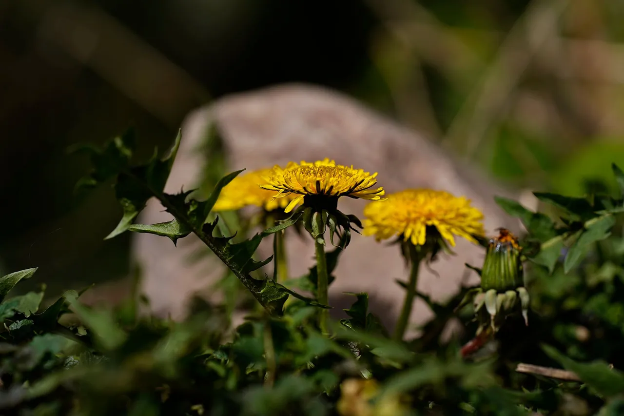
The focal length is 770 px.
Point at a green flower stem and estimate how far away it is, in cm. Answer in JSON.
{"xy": [409, 295], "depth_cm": 25.5}
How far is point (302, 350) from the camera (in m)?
0.192
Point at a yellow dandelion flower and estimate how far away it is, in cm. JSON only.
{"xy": [321, 181], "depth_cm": 20.9}
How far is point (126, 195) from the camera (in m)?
0.208
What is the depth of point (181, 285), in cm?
37.6
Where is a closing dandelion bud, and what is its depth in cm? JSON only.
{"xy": [501, 284], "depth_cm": 22.7}
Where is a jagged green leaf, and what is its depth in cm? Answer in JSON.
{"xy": [141, 186], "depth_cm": 20.9}
